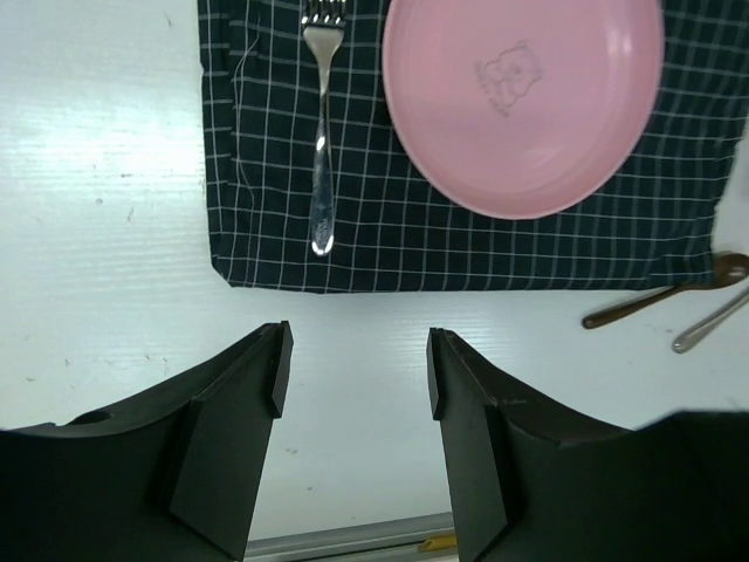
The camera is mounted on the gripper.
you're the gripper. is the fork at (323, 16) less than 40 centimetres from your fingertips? yes
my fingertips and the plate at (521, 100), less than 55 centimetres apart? yes
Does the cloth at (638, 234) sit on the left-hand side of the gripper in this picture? no
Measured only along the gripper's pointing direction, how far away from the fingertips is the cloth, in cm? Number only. 18.3
